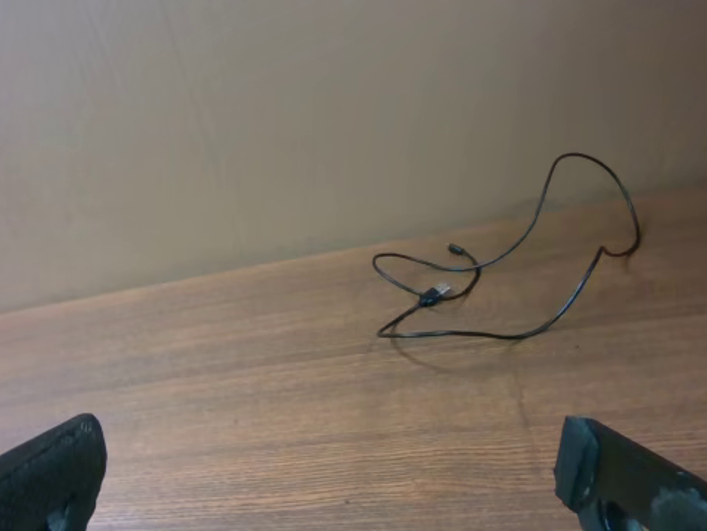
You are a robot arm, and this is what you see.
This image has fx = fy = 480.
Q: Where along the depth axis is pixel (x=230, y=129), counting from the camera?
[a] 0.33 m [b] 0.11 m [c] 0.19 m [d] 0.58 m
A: [d]
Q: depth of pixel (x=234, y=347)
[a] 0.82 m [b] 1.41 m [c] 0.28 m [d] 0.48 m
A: [d]
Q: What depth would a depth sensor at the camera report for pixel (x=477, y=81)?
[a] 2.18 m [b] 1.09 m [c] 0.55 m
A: [c]
